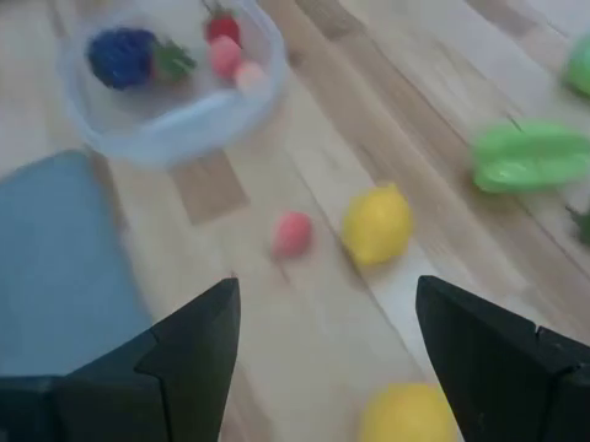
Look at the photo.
Question: In the camera image, which one lacks the other on its left side: the yellow lemon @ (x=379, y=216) or the strawberry @ (x=220, y=25)?
A) the strawberry
B) the yellow lemon
Answer: A

Question: Slicing the image top to bottom at a point between the pink fruit @ (x=225, y=49) and the yellow lemon, would the yellow lemon be in the left or right half?
A) left
B) right
Answer: B

